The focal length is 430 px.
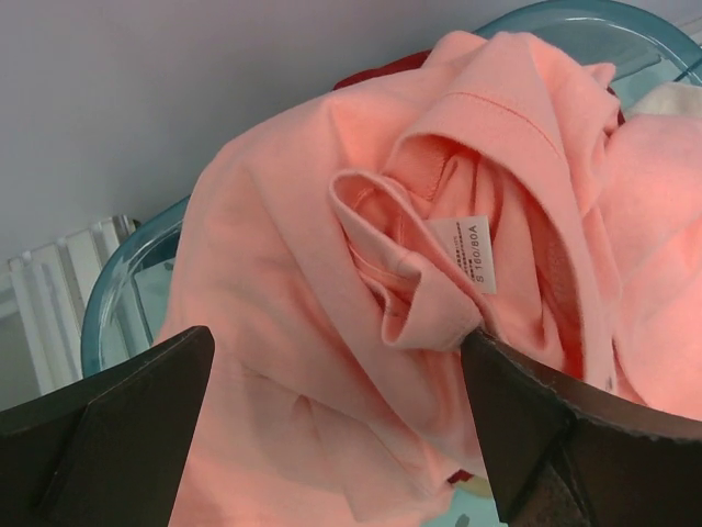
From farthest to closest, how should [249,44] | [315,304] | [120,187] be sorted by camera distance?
[120,187] > [249,44] > [315,304]

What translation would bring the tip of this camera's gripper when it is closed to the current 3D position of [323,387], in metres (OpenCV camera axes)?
(-0.005, 0.022, 0.018)

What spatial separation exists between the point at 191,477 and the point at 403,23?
10.60 inches

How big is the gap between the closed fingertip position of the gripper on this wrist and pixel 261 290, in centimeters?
3.8

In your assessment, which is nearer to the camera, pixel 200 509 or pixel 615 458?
pixel 615 458

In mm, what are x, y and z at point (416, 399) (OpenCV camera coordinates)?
(21, 48, 155)

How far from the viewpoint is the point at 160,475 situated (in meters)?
0.11

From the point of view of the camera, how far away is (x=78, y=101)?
0.20 meters

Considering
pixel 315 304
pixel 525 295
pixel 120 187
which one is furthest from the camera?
pixel 120 187

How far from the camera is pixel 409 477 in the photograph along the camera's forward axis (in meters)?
0.18

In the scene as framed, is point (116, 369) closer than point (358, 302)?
Yes

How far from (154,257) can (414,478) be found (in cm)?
23.5

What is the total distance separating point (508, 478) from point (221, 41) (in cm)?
20.5

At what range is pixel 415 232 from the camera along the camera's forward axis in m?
0.14

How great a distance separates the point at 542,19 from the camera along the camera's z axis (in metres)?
0.23

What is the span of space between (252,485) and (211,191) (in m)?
0.15

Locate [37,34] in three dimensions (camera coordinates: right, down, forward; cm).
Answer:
(-12.1, -8.8, 16.0)

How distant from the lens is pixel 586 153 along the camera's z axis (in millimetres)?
136

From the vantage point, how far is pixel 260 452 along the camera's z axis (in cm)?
20.3

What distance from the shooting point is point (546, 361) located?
0.14 metres

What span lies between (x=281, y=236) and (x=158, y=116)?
0.13 m

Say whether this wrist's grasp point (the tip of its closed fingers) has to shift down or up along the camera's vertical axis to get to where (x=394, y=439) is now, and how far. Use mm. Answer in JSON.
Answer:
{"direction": "down", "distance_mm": 45}

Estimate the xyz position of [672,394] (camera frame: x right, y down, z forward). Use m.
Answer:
(0.137, 0.056, 0.184)

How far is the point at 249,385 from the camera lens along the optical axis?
185 mm

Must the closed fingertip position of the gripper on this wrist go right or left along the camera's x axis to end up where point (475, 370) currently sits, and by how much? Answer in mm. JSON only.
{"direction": "right", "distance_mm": 44}

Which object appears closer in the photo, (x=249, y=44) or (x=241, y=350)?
(x=241, y=350)

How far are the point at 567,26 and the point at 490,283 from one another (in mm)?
175
